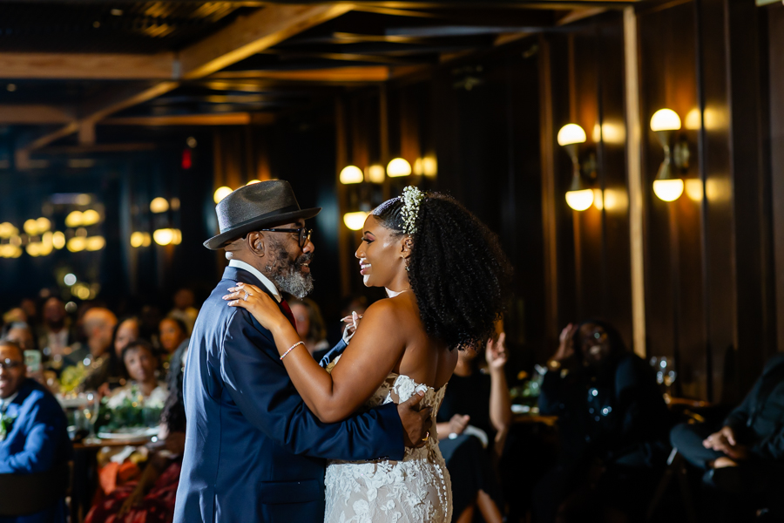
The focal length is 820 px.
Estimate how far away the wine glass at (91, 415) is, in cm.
493.8
